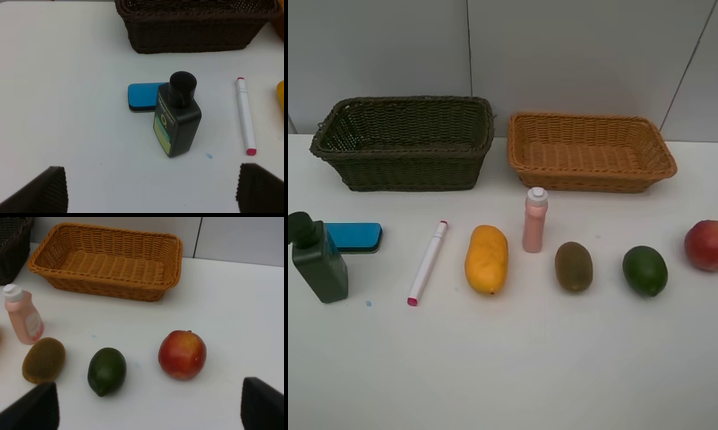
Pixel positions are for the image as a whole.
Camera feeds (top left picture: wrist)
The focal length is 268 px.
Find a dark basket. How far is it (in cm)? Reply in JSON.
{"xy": [195, 27], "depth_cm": 46.8}
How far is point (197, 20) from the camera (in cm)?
44.3
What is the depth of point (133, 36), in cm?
48.2
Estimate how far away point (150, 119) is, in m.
0.439
